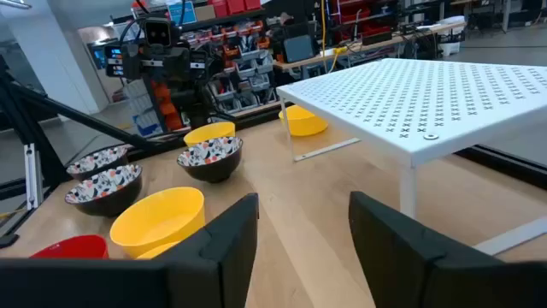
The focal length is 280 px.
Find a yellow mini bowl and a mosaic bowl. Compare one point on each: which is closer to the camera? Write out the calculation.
Yellow mini bowl: pixel (219, 129), depth ≈ 64.8 cm
Mosaic bowl: pixel (107, 184), depth ≈ 52.0 cm
Depths: 52.0 < 64.8
Answer: mosaic bowl
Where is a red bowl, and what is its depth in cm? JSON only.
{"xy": [86, 246], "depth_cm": 31.9}
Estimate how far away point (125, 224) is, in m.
0.361
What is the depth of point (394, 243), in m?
0.071
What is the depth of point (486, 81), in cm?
27.6
